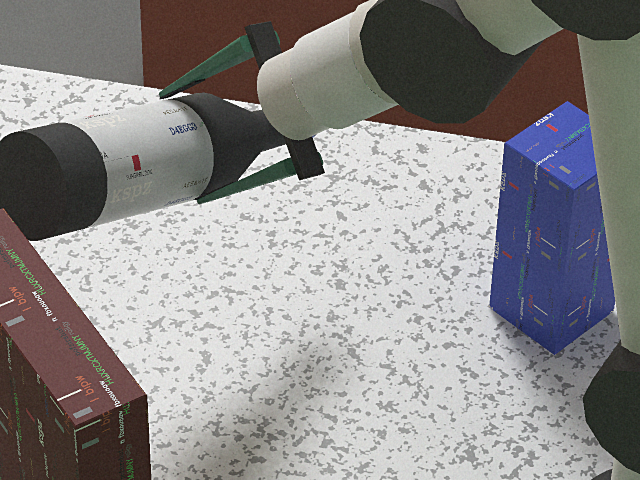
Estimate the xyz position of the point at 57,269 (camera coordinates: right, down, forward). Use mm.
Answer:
(-212, 24, 2004)

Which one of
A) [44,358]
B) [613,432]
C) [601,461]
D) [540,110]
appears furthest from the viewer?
[540,110]

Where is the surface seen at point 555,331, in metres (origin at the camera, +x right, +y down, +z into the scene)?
(0.183, 0.071, 1.927)

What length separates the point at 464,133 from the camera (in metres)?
3.211

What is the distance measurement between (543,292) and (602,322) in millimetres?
82

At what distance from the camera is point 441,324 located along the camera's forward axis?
196.7cm

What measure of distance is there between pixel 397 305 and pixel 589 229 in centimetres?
18.9

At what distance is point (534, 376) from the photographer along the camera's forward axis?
6.329 ft

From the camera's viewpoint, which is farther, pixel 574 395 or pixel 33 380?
pixel 574 395

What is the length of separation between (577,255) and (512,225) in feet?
0.186

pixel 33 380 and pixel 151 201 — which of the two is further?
pixel 151 201

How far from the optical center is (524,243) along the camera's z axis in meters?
1.900

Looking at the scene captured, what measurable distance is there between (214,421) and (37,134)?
0.317 metres

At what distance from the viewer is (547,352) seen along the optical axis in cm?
194.7

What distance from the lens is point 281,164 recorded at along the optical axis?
1718mm

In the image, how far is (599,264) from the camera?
1915mm

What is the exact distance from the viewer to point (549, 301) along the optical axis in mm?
1913

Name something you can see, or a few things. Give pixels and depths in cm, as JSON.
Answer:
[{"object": "box", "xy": [551, 233], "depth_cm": 186.7}]
